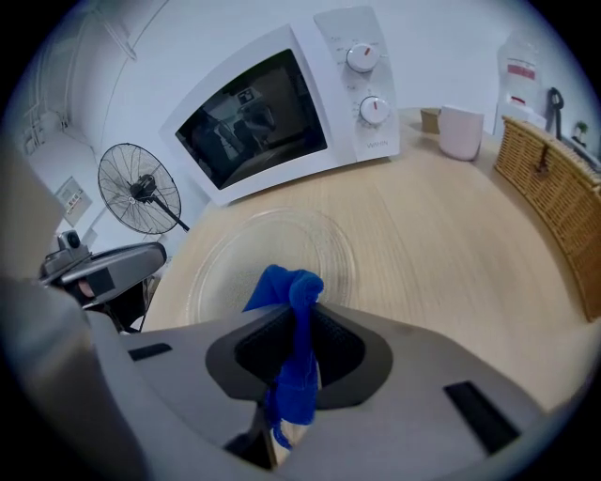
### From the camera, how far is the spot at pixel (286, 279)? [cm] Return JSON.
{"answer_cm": 11.5}

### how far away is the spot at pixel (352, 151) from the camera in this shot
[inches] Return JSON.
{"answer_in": 8.5}

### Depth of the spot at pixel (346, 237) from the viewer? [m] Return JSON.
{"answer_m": 0.162}

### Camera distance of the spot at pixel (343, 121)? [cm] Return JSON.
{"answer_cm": 16.9}

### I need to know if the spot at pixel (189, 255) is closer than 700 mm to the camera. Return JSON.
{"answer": true}

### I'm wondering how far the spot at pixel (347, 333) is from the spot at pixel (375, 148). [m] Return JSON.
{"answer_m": 0.263}

